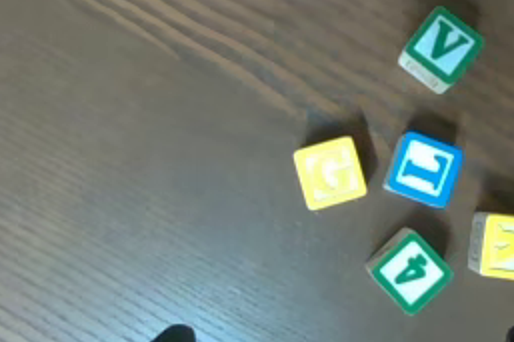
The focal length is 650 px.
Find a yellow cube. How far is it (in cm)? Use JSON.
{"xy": [331, 177], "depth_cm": 31.8}
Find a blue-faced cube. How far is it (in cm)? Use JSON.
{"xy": [429, 161], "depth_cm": 32.0}
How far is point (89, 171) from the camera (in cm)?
34.5
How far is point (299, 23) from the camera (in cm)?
35.4
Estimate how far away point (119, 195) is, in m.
0.344
